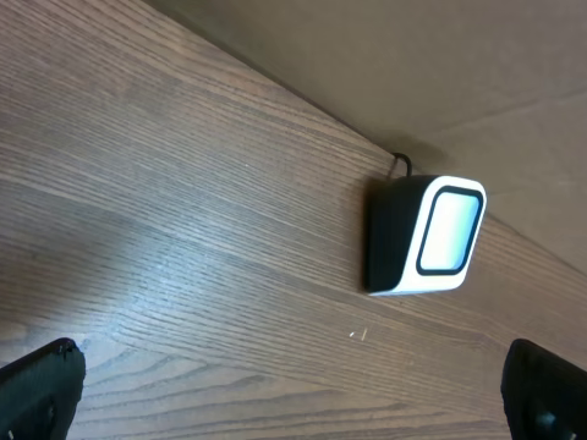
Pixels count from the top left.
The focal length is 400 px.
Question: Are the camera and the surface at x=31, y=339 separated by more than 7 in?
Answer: Yes

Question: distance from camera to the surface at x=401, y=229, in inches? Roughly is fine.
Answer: It's 15 in away.

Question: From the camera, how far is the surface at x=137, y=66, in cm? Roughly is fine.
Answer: Estimated at 31 cm.

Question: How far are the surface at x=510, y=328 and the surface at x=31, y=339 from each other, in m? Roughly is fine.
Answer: My estimate is 0.56 m.

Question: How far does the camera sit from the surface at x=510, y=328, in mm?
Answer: Close to 552 mm.

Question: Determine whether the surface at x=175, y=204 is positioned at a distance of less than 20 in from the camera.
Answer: Yes

